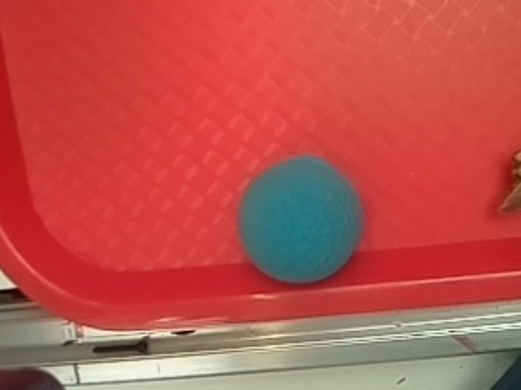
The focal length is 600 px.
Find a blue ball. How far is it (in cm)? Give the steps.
Location: (300, 214)
Edges: (256, 177), (342, 263)
Apparent size = √((342 − 256)² + (263 − 177)²) = 122 px
Real size ≈ 4.3 cm
Depth = focal length × real size / apparent size = 600 × 4.3 / 122 = 21.1 cm
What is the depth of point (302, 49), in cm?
22.3
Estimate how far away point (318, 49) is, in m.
0.222
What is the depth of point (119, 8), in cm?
22.7
